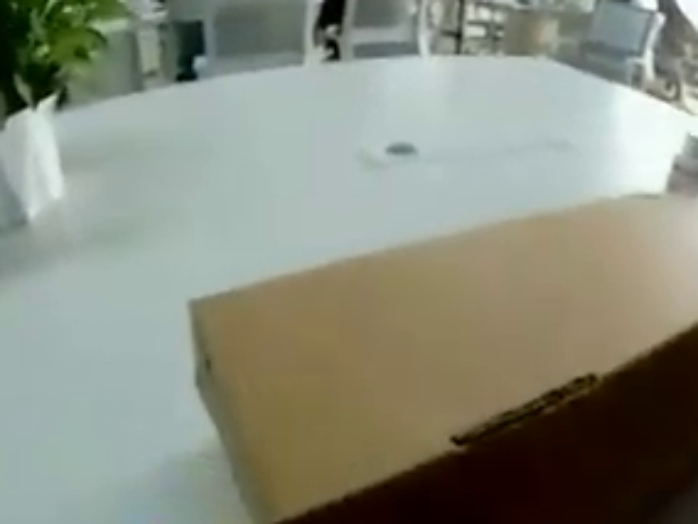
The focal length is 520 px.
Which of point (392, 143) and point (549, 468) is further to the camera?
point (392, 143)

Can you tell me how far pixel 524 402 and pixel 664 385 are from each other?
53 millimetres

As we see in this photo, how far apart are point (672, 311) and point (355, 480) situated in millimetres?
111

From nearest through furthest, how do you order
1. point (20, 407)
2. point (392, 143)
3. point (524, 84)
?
point (20, 407) → point (392, 143) → point (524, 84)

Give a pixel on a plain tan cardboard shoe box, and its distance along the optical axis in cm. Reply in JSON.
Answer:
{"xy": [500, 377], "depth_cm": 11.8}

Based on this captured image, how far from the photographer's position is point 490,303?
15.6 cm

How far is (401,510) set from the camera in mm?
94

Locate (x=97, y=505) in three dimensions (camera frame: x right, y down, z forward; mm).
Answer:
(-139, 125, 233)

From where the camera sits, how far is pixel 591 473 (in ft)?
0.390

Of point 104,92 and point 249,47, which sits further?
point 104,92

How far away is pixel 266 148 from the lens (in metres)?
0.645

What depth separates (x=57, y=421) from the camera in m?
0.282

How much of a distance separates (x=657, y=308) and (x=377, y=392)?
92mm

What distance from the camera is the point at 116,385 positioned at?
30.9 cm

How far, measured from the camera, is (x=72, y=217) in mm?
521

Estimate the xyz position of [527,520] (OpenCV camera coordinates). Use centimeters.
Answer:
(4.3, 6.3, 11.1)

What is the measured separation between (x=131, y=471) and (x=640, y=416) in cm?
25.2

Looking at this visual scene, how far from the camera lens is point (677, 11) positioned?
10.580 feet
